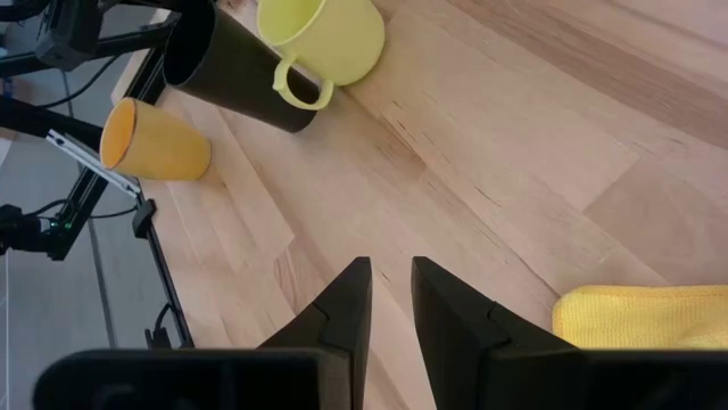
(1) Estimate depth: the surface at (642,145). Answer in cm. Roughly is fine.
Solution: 22 cm
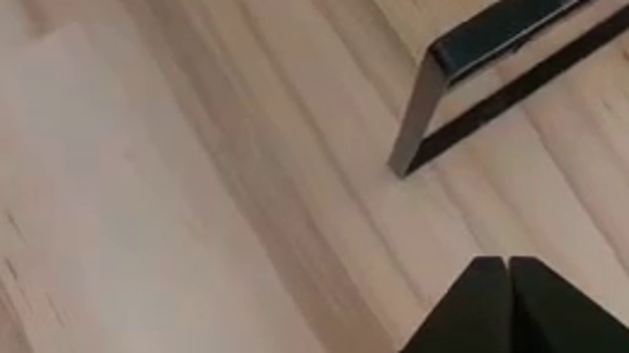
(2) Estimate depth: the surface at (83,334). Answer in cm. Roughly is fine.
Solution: 38 cm
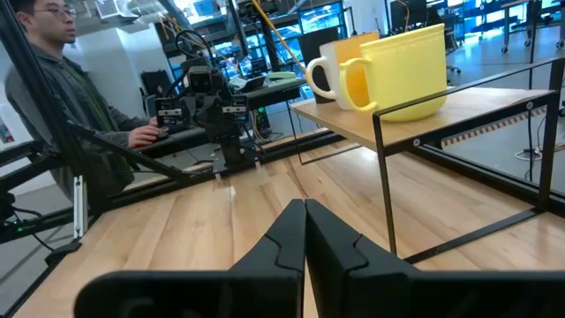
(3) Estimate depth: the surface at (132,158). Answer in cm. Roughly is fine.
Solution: 71 cm
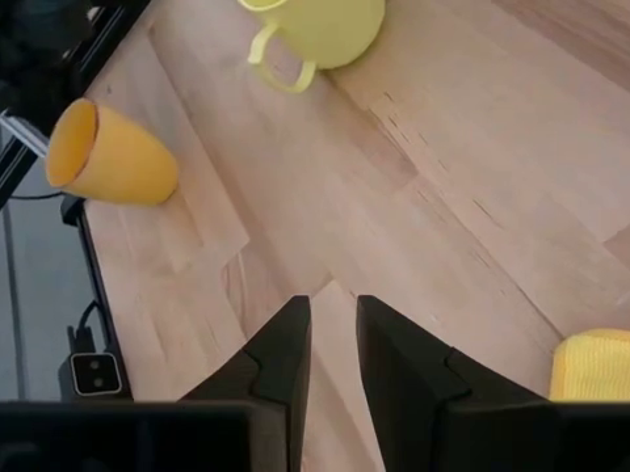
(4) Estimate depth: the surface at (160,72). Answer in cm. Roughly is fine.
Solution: 51 cm
